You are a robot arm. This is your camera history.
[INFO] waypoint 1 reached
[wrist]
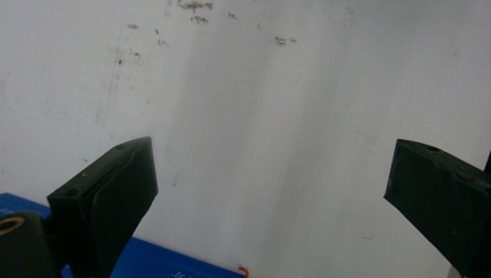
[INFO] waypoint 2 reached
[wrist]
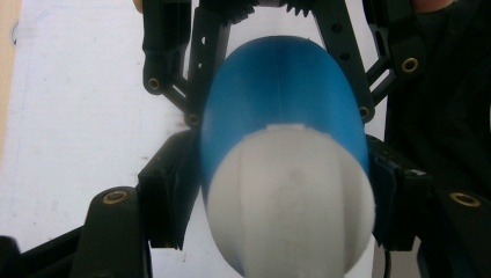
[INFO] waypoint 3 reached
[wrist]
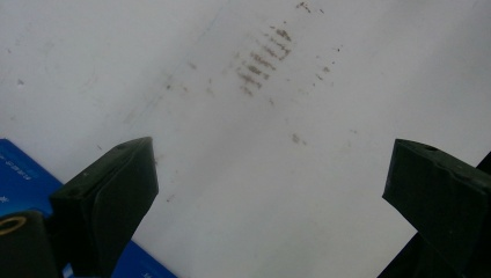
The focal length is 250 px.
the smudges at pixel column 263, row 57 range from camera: 24.9 centimeters
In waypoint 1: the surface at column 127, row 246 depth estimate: 20.9 centimeters
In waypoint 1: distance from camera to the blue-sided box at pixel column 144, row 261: 19.8 centimeters
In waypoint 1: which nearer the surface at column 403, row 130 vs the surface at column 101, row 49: the surface at column 403, row 130
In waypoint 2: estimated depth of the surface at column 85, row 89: 34.0 centimeters
